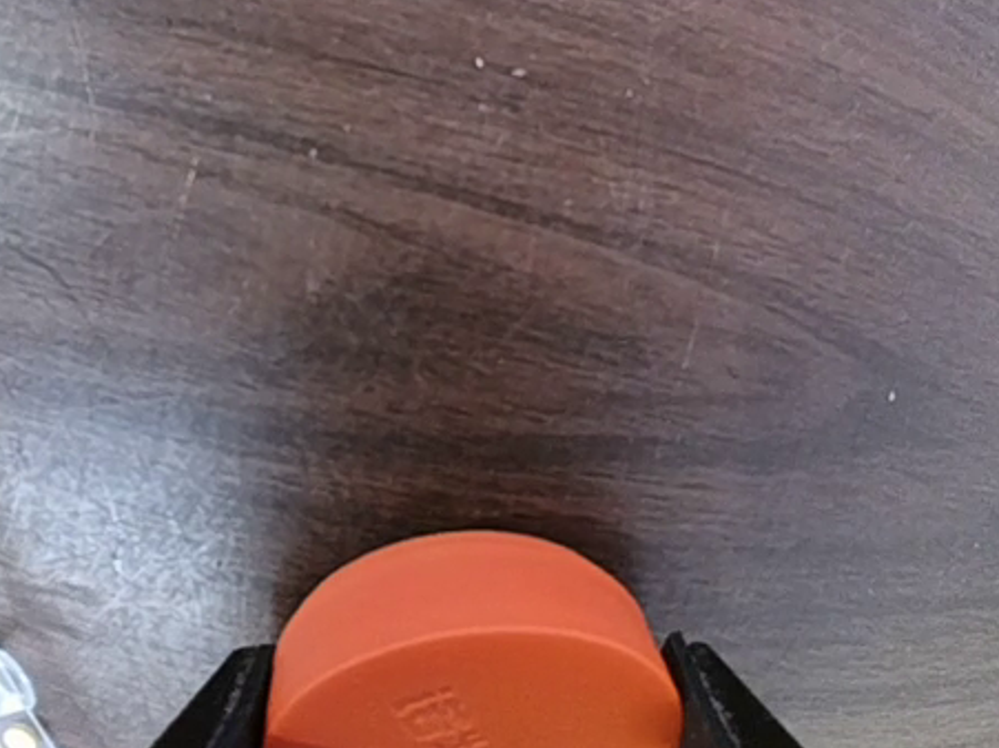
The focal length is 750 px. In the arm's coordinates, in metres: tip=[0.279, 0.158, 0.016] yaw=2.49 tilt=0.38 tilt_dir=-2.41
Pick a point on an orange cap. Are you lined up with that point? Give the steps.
Orange cap: pixel (466, 676)
Going straight down, the gripper lands at: (472, 686)
Error right in the image ≈ -0.002 m
Error up in the image ≈ 0.015 m
Image right, in the arm's axes = (cos(yaw), sin(yaw)) = (cos(2.49), sin(2.49)) = (-0.795, 0.606)
Image up, in the arm's axes = (-sin(yaw), cos(yaw)) = (-0.606, -0.795)
Move = error right * image right + error up * image up = -0.002 * (-0.795, 0.606) + 0.015 * (-0.606, -0.795) = (-0.007, -0.013) m
Goal = tip + move = (0.279, 0.158) + (-0.007, -0.013) = (0.272, 0.145) m
Length of the move = sqrt((-0.007)^2 + (-0.013)^2) = 0.015 m
Lined up (within 0.02 m)? 0.015 < 0.02, so yes
